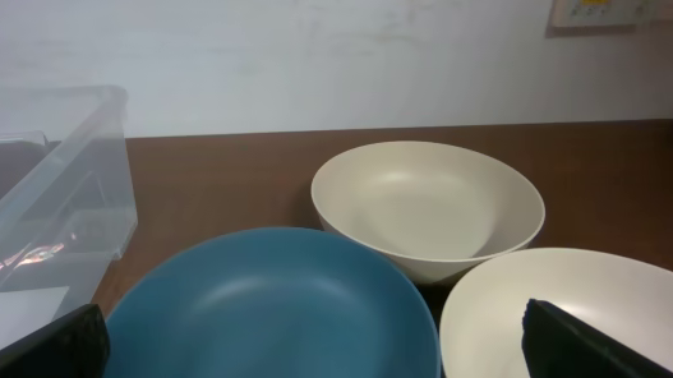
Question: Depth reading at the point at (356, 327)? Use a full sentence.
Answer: The distance between the camera and the point at (356, 327) comes out to 302 mm.

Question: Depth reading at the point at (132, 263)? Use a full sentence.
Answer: The distance between the camera and the point at (132, 263) comes out to 361 mm.

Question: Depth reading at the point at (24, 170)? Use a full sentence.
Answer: The distance between the camera and the point at (24, 170) comes out to 387 mm.

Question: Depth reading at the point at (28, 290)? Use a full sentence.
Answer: The distance between the camera and the point at (28, 290) comes out to 325 mm.

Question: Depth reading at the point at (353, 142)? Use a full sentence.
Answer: The distance between the camera and the point at (353, 142) comes out to 584 mm.

